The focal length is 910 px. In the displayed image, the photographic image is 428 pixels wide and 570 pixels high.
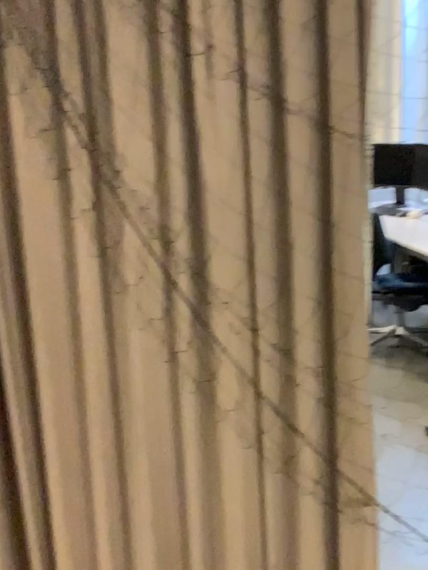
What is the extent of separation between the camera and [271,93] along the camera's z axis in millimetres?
2483

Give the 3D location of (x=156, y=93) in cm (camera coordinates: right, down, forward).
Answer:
(-15, -50, 242)

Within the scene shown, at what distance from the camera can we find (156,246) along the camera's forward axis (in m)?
2.49

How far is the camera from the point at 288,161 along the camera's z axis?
8.25 ft

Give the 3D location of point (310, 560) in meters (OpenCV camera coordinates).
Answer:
(0.28, 0.82, 2.65)

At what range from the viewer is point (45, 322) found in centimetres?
253

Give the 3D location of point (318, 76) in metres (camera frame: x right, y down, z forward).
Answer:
(0.28, -0.56, 2.48)

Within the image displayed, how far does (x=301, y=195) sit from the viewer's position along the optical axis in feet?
8.31

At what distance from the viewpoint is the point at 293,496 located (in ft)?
8.70

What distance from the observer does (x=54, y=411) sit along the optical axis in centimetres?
257

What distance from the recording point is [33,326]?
99.5 inches

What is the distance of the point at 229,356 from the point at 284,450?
0.34m

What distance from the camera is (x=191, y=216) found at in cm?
245

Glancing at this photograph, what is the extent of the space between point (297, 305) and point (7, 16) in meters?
1.07
